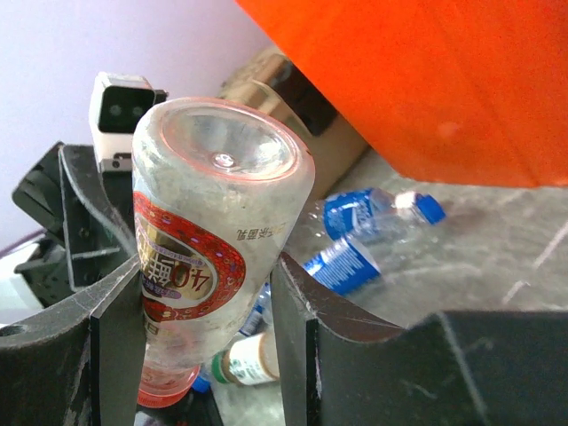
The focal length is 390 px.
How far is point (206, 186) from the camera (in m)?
0.095
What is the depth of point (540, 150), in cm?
32.8
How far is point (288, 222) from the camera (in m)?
0.110
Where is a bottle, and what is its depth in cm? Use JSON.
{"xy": [242, 366], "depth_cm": 43.8}
